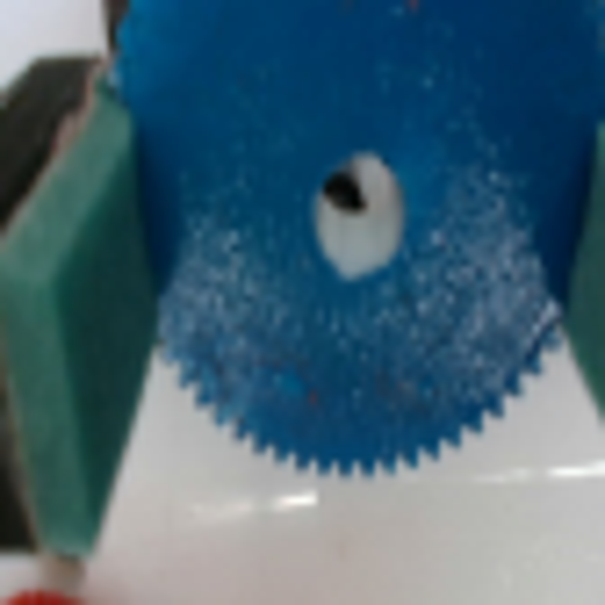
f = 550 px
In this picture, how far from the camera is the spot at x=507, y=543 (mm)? about 293 millimeters
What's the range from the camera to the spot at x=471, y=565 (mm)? about 292 millimeters
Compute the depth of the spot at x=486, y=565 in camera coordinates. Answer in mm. about 293 millimeters
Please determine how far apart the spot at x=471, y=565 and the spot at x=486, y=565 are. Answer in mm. about 9 millimeters
